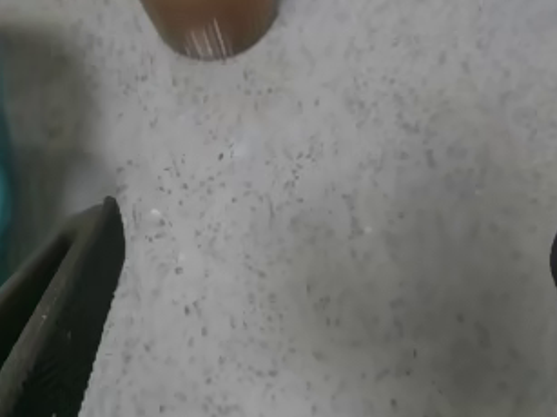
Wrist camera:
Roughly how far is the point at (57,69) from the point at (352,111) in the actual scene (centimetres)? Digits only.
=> 16.9
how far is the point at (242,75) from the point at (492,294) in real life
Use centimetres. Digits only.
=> 17.4
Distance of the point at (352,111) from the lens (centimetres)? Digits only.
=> 31.2
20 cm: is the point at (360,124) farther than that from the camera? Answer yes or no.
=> yes
